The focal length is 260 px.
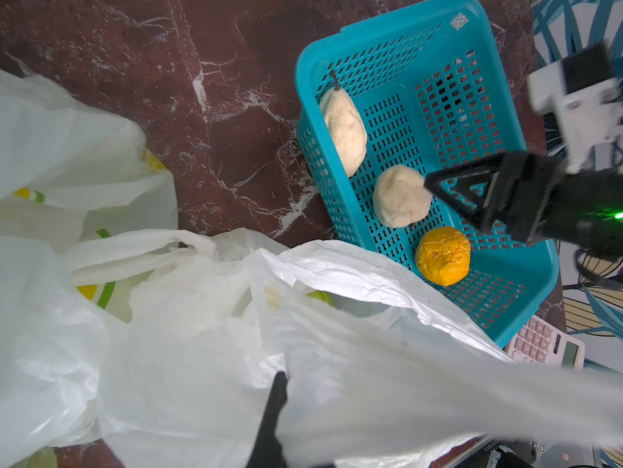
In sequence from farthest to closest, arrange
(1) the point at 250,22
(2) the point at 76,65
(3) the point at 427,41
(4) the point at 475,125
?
(4) the point at 475,125 → (3) the point at 427,41 → (1) the point at 250,22 → (2) the point at 76,65

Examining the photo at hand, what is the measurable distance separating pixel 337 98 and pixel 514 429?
272 mm

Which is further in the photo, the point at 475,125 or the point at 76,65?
the point at 475,125

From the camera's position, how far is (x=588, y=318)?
0.60 meters

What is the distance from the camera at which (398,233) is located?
39.3 centimetres

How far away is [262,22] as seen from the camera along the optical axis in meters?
0.31

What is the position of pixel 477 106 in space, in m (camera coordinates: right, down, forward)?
(0.211, -0.153, 0.357)

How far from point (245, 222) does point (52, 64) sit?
227mm

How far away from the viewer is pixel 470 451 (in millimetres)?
461

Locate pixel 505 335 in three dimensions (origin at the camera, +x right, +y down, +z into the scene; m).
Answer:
(0.223, 0.110, 0.326)

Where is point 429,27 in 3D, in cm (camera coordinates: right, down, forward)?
(12.8, -21.3, 30.0)

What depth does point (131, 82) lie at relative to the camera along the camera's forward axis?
0.824 feet

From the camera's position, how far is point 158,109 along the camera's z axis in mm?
261

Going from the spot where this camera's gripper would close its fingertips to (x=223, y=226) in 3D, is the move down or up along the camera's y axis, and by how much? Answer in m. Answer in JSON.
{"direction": "up", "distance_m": 0.058}

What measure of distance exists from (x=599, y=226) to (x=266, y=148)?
0.30m

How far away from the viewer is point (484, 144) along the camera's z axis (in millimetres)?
371

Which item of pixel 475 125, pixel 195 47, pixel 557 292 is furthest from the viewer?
pixel 557 292

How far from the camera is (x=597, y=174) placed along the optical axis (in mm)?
228

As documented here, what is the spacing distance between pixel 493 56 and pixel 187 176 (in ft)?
1.24

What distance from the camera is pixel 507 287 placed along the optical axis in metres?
0.39

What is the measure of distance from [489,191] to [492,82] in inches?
7.19

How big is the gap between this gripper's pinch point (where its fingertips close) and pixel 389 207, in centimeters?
26.7

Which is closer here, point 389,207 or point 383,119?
point 389,207

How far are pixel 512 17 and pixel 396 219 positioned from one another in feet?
1.63

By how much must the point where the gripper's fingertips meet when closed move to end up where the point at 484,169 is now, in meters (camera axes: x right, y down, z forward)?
(0.161, -0.103, 0.152)

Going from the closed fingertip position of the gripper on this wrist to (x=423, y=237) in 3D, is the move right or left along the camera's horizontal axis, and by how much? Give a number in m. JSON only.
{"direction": "right", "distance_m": 0.165}

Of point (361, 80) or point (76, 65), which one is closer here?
point (76, 65)
